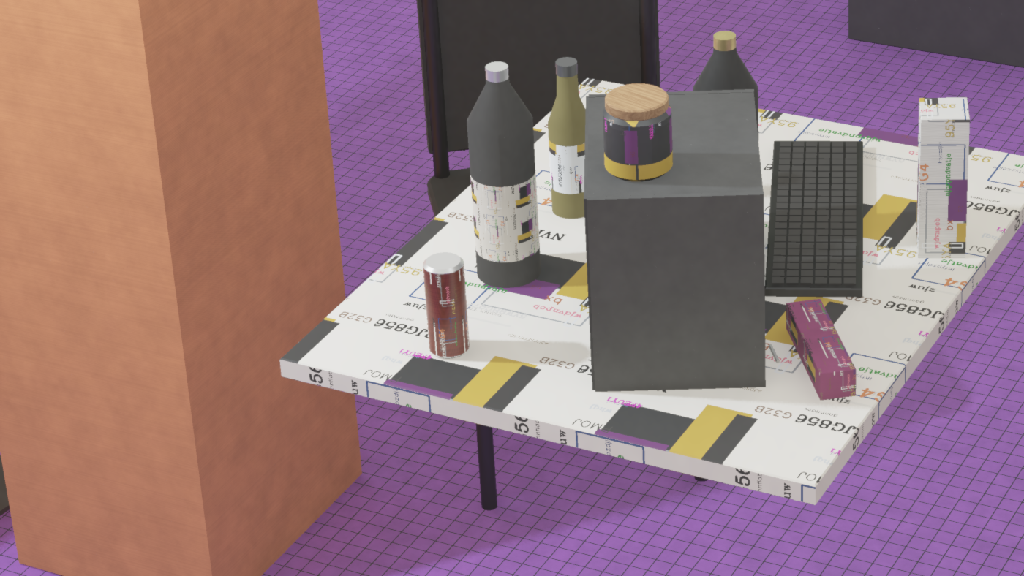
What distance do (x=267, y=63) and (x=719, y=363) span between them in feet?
3.98

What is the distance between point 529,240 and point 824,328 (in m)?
0.44

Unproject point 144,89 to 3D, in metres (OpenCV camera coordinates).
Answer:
(-0.546, -0.295, 4.216)

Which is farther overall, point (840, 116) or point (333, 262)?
point (840, 116)

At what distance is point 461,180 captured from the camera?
502.7 centimetres

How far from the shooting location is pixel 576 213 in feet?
13.13

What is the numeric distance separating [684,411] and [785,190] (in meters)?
0.57

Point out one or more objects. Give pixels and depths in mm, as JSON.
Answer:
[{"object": "jar", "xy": [637, 132], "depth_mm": 3461}]

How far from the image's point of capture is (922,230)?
383.6 cm

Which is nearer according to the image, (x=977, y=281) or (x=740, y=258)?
(x=740, y=258)

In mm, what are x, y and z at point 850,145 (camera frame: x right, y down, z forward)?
(491, -207, 4120)

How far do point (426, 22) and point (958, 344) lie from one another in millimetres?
1224

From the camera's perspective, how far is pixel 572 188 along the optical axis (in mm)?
3983

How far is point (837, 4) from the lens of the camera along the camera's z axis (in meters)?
6.70

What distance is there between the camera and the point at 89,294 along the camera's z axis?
447.7 cm

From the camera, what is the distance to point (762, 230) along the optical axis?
348.0 centimetres

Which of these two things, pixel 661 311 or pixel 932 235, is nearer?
pixel 661 311

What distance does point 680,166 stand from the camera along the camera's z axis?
11.587 feet
